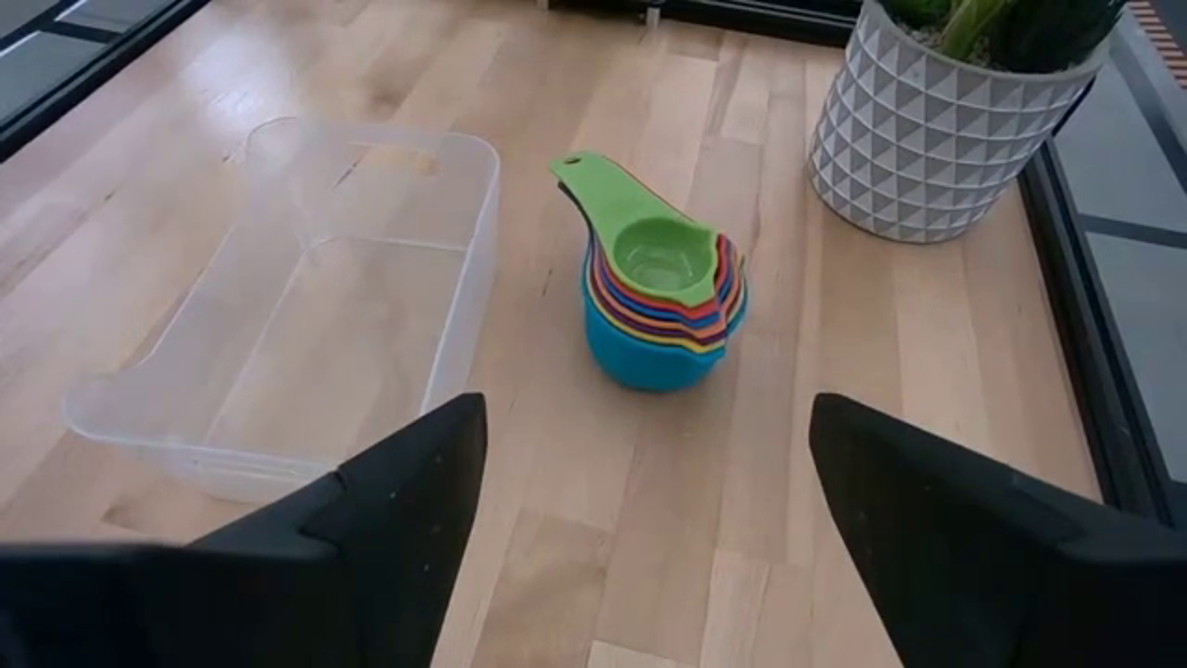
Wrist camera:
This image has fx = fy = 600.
Operator: In image coordinates where y increases downward, which object has the bigger y value: the cups or the potted plant?
Robot: The cups
Operator: In the camera image, which one lacks the other on its left side: the potted plant or the cups?
Robot: The cups
Operator: Which half of the photo should I crop off to remove the potted plant, left or right?
Robot: Right
Operator: Should the camera swing right or left to carry the basket near (299, 307) away from the centre of the view?
Robot: Right
